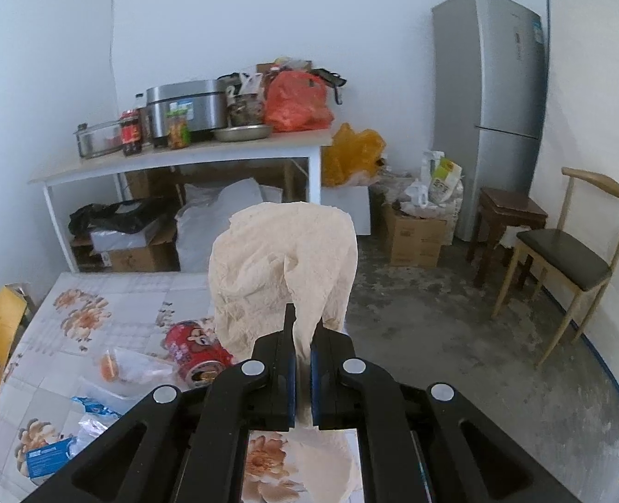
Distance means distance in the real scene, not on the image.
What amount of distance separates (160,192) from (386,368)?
1.589 metres

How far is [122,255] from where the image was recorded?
105.1 cm

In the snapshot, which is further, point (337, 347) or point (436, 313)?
point (436, 313)

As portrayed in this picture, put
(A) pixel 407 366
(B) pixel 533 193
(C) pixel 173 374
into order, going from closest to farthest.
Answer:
1. (C) pixel 173 374
2. (A) pixel 407 366
3. (B) pixel 533 193

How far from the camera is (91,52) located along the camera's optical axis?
1.228 m

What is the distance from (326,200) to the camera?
5.280ft

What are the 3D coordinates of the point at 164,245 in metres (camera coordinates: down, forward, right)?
(-0.025, 1.156, -0.645)

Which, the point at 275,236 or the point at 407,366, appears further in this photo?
the point at 407,366

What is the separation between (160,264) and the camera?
1144 millimetres

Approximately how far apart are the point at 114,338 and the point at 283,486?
1.256ft

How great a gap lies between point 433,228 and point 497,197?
1.224 feet

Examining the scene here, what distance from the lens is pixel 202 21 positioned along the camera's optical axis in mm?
1435

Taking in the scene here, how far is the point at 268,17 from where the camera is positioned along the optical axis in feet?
4.779

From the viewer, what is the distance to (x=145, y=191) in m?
1.464

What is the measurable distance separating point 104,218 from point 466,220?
190.9cm

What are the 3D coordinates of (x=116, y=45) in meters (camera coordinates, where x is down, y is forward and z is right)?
(-1.660, 1.438, -1.547)

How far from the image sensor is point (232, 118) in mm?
827

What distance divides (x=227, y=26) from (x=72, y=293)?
194.1cm

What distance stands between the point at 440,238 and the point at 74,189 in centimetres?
226.7

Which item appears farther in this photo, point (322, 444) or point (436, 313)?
point (436, 313)

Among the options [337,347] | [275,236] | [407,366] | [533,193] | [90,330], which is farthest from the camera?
[533,193]

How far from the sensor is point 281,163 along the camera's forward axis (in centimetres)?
174.8

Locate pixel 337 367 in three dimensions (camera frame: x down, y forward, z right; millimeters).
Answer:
(34, 80, 8)
